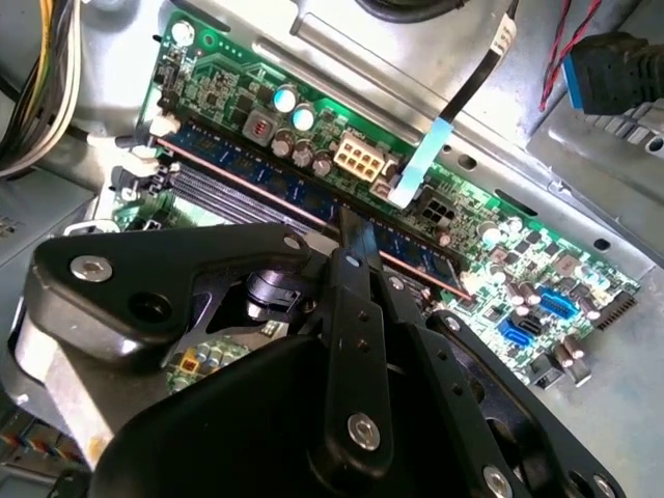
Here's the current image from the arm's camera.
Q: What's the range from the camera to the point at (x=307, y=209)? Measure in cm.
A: 16.1
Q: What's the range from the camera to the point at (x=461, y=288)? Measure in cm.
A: 17.7
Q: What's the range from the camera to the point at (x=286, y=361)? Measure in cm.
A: 7.9
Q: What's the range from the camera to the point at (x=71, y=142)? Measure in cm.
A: 18.0
